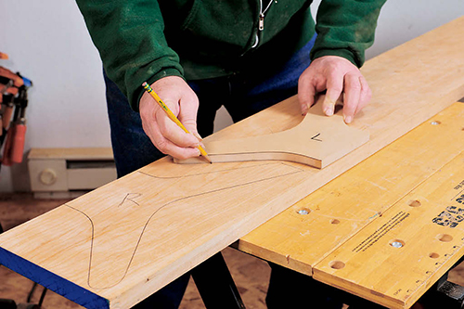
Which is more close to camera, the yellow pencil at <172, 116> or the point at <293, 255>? point at <293, 255>
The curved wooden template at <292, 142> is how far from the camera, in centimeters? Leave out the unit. 140.8
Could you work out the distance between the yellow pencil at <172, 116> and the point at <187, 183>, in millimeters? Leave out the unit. 114
